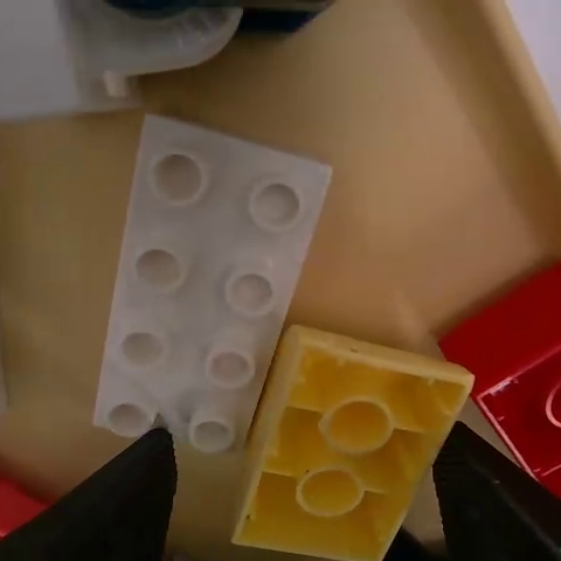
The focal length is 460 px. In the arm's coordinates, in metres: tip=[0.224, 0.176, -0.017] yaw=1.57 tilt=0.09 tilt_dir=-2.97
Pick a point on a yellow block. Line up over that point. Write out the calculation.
Yellow block: at (332, 490)
Where the gripper would land: (306, 450)
Offset right in the image ≈ 0.005 m
Offset up in the image ≈ -0.001 m
Image right, in the arm's axes = (cos(yaw), sin(yaw)) = (cos(1.57), sin(1.57)) = (0.001, 1.000)
Image up, in the arm's axes = (-sin(yaw), cos(yaw)) = (-1.000, 0.001)
Move = offset right × image right + offset up × image up = 0.005 × (0.001, 1.000) + (-0.001) × (-1.000, 0.001) = (0.001, 0.005) m
New position = tip + move = (0.224, 0.176) + (0.001, 0.005) = (0.225, 0.181) m
Distance to move = √(0.001² + 0.005²) = 0.005 m
Lined up already (within 0.02 m)? 0.005 < 0.02, so yes
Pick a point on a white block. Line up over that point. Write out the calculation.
White block: at (201, 275)
Where the gripper would land: (306, 450)
Offset right in the image ≈ -0.018 m
Offset up in the image ≈ 0.039 m
Image right, in the arm's axes = (cos(yaw), sin(yaw)) = (cos(1.57), sin(1.57)) = (0.001, 1.000)
Image up, in the arm's axes = (-sin(yaw), cos(yaw)) = (-1.000, 0.001)
Move = offset right × image right + offset up × image up = -0.018 × (0.001, 1.000) + 0.039 × (-1.000, 0.001) = (-0.039, -0.018) m
New position = tip + move = (0.224, 0.176) + (-0.039, -0.018) = (0.185, 0.158) m
Distance to move = √((-0.039)² + (-0.018)²) = 0.043 m
Lined up already (within 0.02 m)? 0.043 ≥ 0.02, so no
